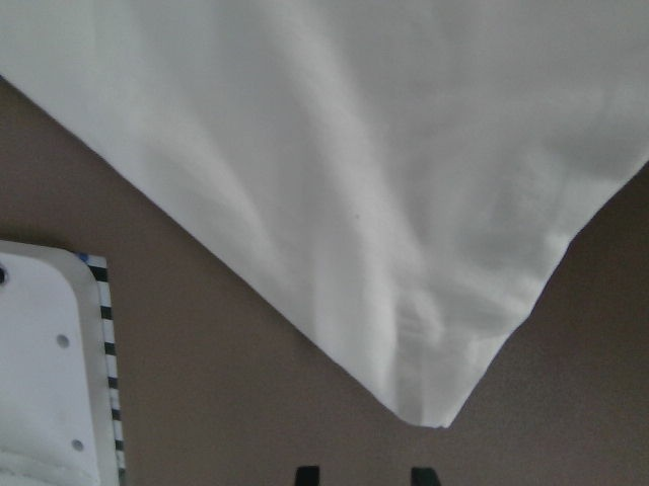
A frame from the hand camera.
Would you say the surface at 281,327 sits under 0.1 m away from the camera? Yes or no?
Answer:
no
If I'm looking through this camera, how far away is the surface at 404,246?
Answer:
It's 188 mm away.
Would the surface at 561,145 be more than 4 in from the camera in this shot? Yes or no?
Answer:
yes
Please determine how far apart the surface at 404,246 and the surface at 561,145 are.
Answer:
Straight line: 67 mm.
